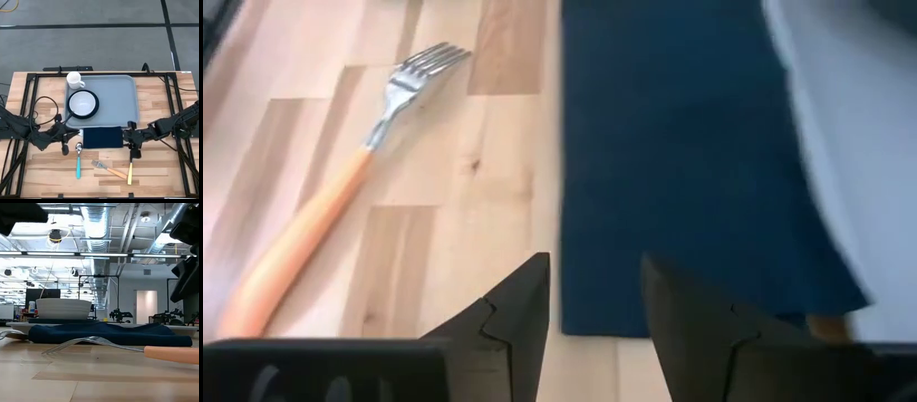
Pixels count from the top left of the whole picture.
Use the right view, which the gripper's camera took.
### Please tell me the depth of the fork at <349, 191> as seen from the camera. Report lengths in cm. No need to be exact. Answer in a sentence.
The depth of the fork at <349, 191> is 20 cm.

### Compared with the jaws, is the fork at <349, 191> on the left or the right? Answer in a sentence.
In the photo, the fork at <349, 191> is found to the left of the gripper.

